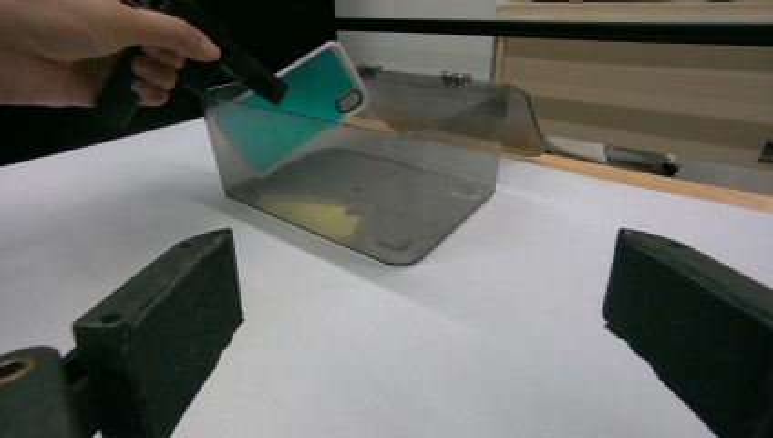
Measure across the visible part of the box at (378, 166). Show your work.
True span ≈ 25.3 cm
Edge pixels: (215, 154), (497, 175)
Span in the image = √((497 - 215)² + (175 - 154)²) = 283 px
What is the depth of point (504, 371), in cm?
20.2
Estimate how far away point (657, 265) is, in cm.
7.9
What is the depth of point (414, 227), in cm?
26.7
